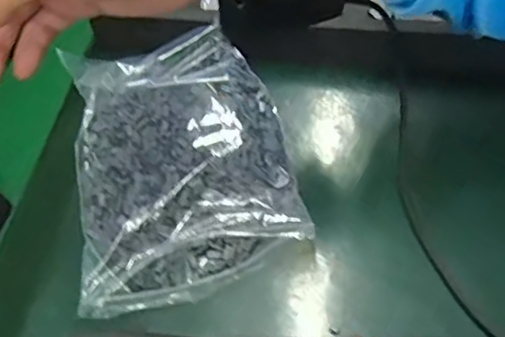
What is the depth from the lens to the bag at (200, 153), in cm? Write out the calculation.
Opposite edges: (158, 48), (202, 297)
Actual size across the view ≈ 17.9 cm
Apparent size = √((202 − 158)² + (297 − 48)²) = 253 px
Focal length ≈ 580 px
Depth = focal length × actual size / apparent size = 580 × 17.9 / 253 = 41.0 cm
